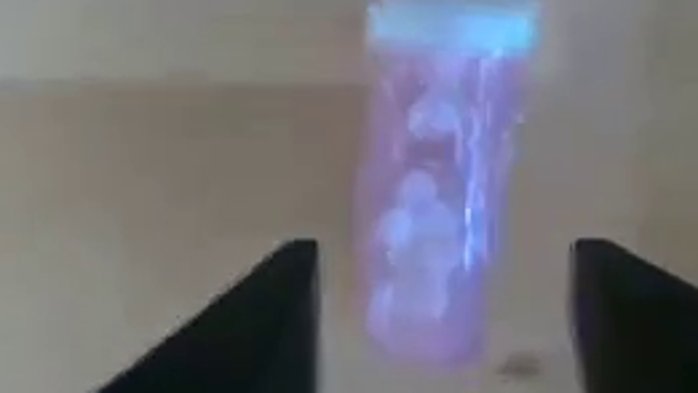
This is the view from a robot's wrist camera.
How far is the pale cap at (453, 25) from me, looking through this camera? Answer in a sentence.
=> The pale cap at (453, 25) lies at roughly 5.9 inches from the camera.
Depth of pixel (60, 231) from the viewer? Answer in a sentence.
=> In this image, the depth of pixel (60, 231) is roughly 6.3 inches.
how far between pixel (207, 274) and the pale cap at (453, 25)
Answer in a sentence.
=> The distance from pixel (207, 274) to the pale cap at (453, 25) is 2.5 inches.
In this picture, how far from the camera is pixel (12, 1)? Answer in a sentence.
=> Along the camera's viewing axis, pixel (12, 1) is 5.8 inches out.
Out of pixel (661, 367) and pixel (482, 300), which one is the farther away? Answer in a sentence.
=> Checking pixel (661, 367) against pixel (482, 300), the farther from the camera turns out to be pixel (482, 300).
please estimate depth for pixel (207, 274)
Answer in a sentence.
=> Pixel (207, 274) lies at roughly 6.4 inches from the camera.
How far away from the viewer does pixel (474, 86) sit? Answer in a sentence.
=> The depth of pixel (474, 86) is 6.0 inches.
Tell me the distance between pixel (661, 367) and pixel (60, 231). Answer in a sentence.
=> The distance separating pixel (661, 367) and pixel (60, 231) is roughly 4.4 inches.
